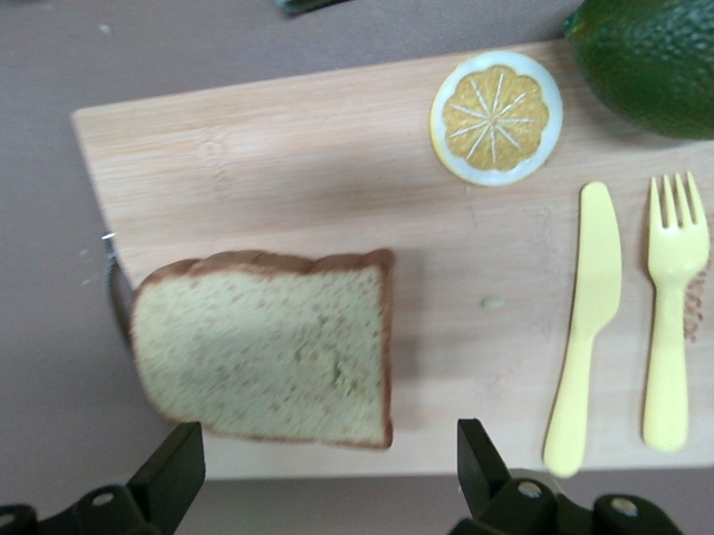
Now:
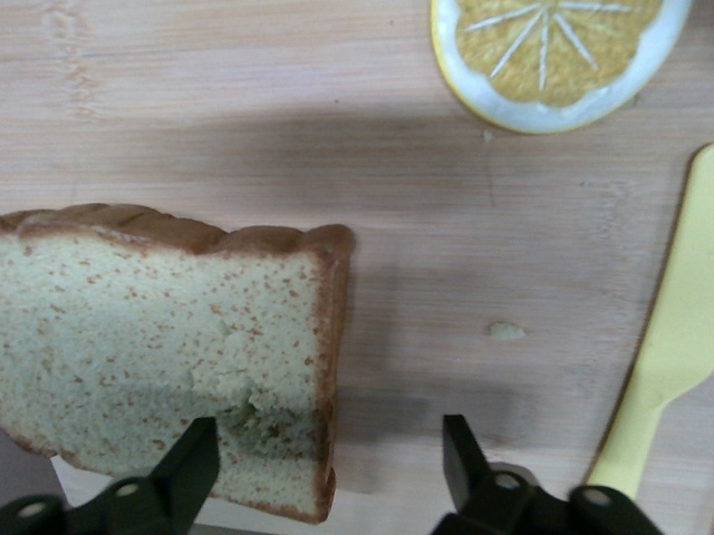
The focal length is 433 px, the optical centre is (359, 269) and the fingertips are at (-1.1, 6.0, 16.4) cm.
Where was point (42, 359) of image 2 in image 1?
[197, 356]
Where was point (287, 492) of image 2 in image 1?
[364, 429]
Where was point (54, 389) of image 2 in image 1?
[202, 377]
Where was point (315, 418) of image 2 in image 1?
[380, 372]
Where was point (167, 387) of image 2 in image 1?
[282, 365]
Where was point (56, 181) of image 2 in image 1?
[201, 239]
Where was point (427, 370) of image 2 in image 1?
[447, 334]
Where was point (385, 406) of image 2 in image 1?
[421, 362]
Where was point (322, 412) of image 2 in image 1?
[385, 368]
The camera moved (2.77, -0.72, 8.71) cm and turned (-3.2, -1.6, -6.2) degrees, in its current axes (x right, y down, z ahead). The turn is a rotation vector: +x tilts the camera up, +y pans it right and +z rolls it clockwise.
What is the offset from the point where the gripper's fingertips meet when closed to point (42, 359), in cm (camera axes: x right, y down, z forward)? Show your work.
In image 1: (197, 356)
Lens distortion: small
Without the rotation = (197, 356) rotated by (3.2, 1.6, 6.2) degrees = (205, 313)
Disparity in x = 205 - 42 = 163 px
Pixels from centre = 205 - 359 = -154 px
Depth = (focal length × move right - pixels from centre × move ahead) / disparity = (433 × 2.77 - (-154) × 8.71) / 163 = (1199.41 - (-1341.34)) / 163 = 2540.75 / 163 = 15.6 cm
Right of the camera ≈ -11.6 cm
Down from the camera ≈ 3.3 cm
From the fingertips = (right, down, depth) - fingertips = (-11.6, 3.3, 15.6) - (-1.1, 6.0, 16.4) = (-10.5, -2.7, -0.8) cm
Between the fingers? no
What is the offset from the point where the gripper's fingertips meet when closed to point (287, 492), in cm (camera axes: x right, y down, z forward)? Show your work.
In image 1: (364, 429)
Lens distortion: small
Without the rotation = (364, 429) rotated by (3.2, 1.6, 6.2) degrees = (360, 402)
Disparity in y = 402 - 492 = -90 px
Pixels from centre = 402 - 269 = 133 px
Depth = (focal length × move down - pixels from centre × move ahead) / disparity = (433 × (-0.72) - 133 × 8.71) / (-90) = (-311.76 - 1158.43) / (-90) = -1470.19 / (-90) = 16.3 cm
Right of the camera = (x - centre x) × depth / focal length = (287 - 359) × 16.3 / 433 = -2.7 cm
Down from the camera = (y - centre y) × depth / focal length = (492 - 269) × 16.3 / 433 = 8.4 cm
From the fingertips = (right, down, depth) - fingertips = (-2.7, 8.4, 16.3) - (-1.1, 6.0, 16.4) = (-1.6, 2.4, -0.1) cm
Between the fingers? no
